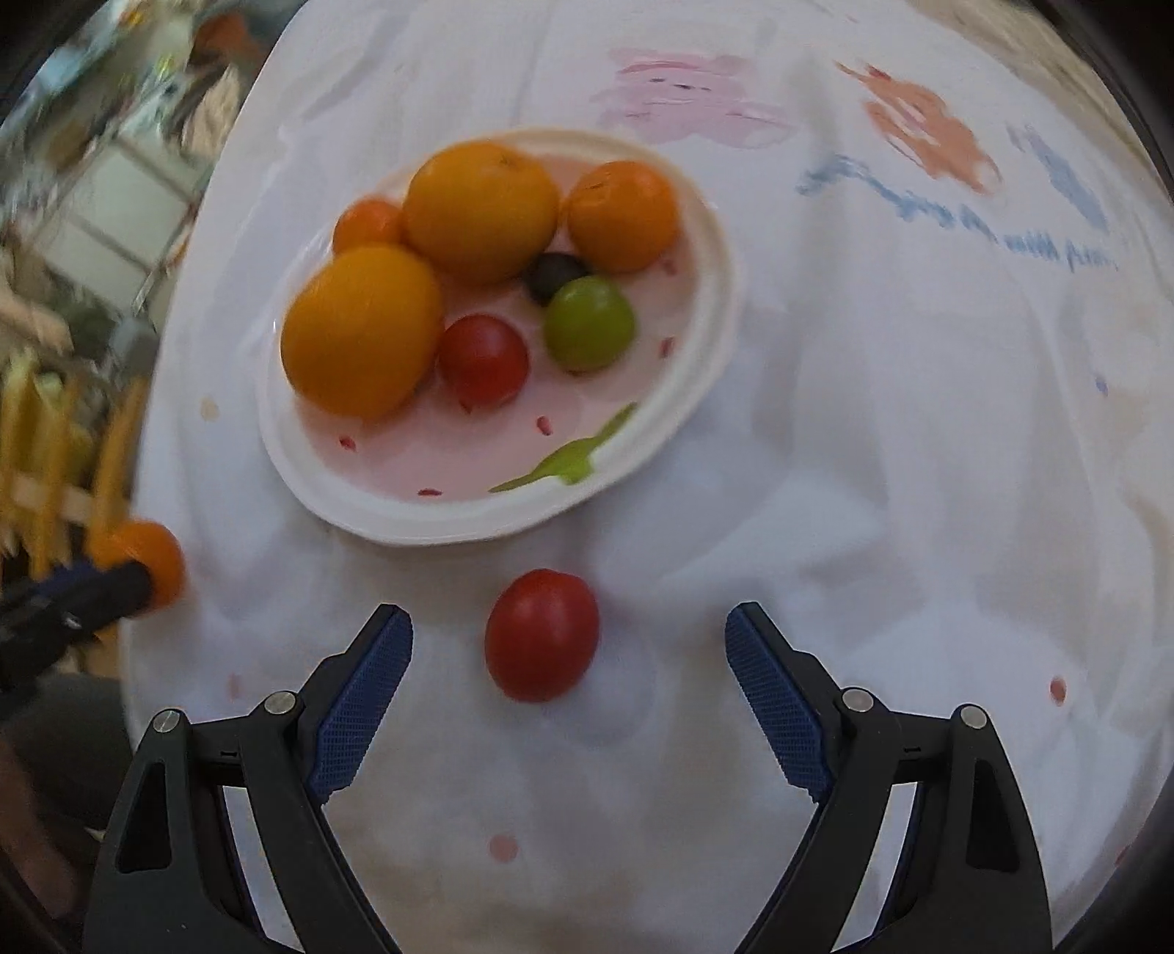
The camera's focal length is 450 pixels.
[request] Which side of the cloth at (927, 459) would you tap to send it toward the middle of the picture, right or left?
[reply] right
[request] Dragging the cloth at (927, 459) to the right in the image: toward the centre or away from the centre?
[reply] away from the centre
